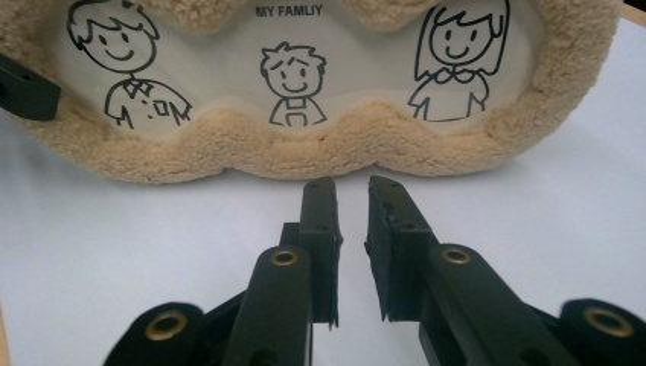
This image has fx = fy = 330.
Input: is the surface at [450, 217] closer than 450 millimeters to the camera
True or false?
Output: True.
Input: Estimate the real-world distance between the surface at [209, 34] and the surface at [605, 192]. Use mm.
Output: 247 millimeters.
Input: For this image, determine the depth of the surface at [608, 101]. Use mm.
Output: 250 millimeters.
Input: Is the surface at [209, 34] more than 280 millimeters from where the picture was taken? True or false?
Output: False.
